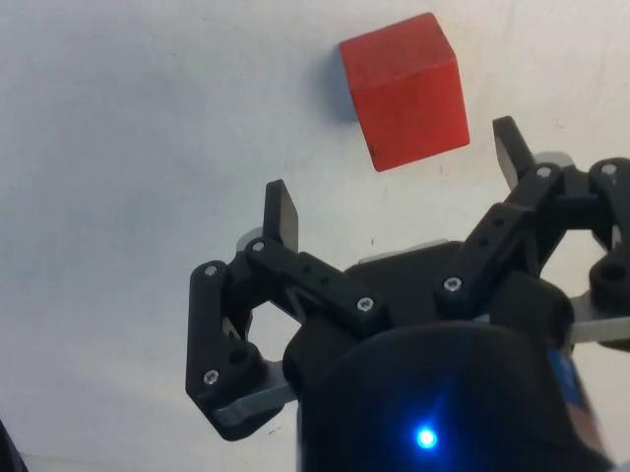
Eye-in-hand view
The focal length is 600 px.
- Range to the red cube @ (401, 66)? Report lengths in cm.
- 27.4 centimetres
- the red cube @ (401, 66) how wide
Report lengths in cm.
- 4.8 centimetres
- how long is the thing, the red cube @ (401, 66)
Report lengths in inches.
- 2.7 inches
